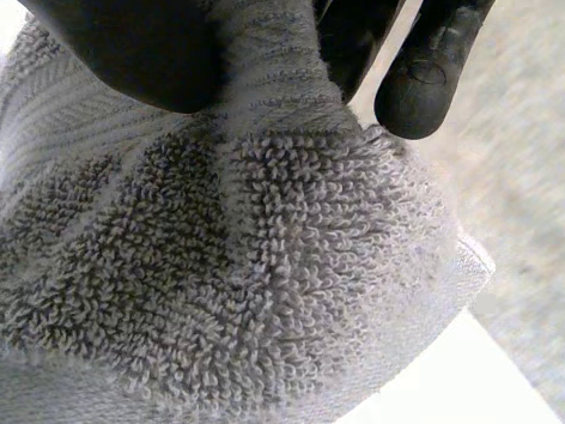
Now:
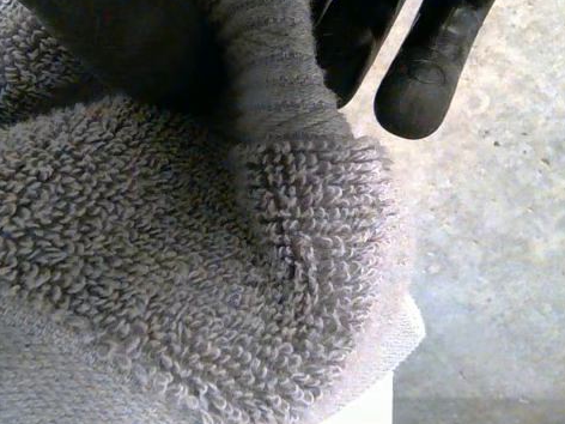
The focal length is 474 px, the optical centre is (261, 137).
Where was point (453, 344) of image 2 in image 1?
out of view
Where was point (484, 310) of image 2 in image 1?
out of view
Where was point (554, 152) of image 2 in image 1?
out of view
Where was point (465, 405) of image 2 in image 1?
out of view
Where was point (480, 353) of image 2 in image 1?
out of view
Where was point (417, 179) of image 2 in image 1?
out of view
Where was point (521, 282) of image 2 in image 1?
out of view
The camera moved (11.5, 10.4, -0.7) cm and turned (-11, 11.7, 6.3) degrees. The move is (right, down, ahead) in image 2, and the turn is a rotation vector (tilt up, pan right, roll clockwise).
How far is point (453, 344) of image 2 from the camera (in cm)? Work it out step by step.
Same point in image 1: out of view, so can't triangulate
Depth ≈ 83.9 cm
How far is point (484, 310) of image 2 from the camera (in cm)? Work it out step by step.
Same point in image 1: out of view, so can't triangulate
Depth ≈ 80.2 cm
